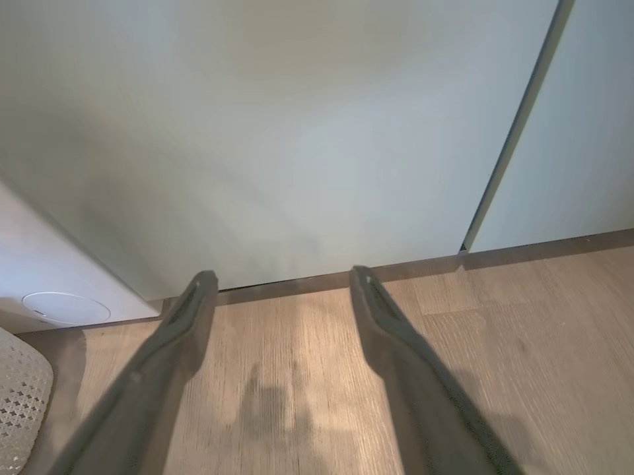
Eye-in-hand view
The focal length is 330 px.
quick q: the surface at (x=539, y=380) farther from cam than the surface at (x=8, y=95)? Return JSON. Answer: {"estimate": true}
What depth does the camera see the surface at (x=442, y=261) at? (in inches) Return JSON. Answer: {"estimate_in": 20.3}
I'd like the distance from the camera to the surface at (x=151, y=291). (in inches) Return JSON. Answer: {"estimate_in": 15.5}
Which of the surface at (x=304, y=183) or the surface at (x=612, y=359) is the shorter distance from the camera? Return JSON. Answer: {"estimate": "surface at (x=304, y=183)"}
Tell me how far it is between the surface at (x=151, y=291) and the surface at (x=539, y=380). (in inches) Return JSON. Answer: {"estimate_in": 19.4}
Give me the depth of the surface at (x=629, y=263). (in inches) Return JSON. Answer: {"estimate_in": 19.1}
